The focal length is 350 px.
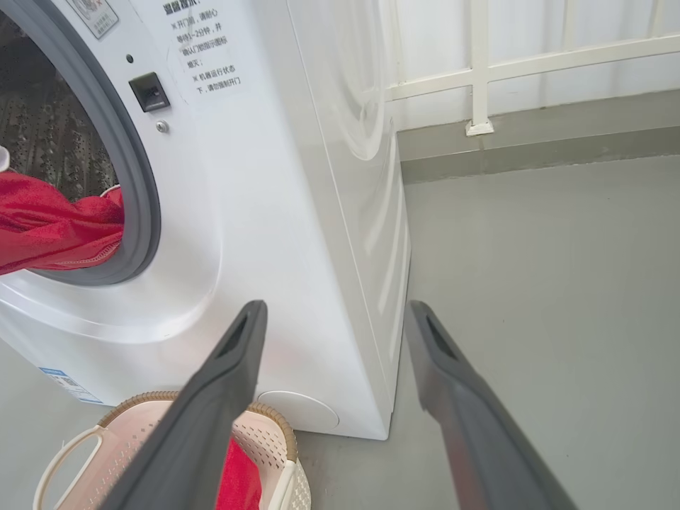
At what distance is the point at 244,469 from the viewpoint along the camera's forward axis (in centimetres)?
38.9

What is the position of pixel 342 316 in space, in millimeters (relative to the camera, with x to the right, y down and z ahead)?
(1, 57, 314)

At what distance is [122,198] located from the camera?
327 millimetres

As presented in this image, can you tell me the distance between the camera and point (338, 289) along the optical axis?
0.295 m

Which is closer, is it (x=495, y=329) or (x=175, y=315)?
(x=175, y=315)

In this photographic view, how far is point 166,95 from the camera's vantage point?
9.32 inches

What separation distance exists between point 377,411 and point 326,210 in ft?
0.899

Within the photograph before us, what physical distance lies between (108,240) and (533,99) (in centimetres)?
127.4

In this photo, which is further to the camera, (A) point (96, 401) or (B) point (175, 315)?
(A) point (96, 401)

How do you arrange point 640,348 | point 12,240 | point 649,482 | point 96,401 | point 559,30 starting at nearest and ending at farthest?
1. point 12,240
2. point 649,482
3. point 640,348
4. point 96,401
5. point 559,30

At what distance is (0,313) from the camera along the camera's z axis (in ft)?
1.525

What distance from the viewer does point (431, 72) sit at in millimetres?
1122

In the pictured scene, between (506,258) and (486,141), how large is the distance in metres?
0.468

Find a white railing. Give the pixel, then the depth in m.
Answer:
(481, 71), 1.048 m

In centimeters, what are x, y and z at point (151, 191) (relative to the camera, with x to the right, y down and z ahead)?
(-16.3, -5.5, 29.6)

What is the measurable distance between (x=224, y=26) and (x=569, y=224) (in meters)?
0.813

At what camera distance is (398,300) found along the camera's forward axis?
587 millimetres

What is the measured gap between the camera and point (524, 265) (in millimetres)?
707
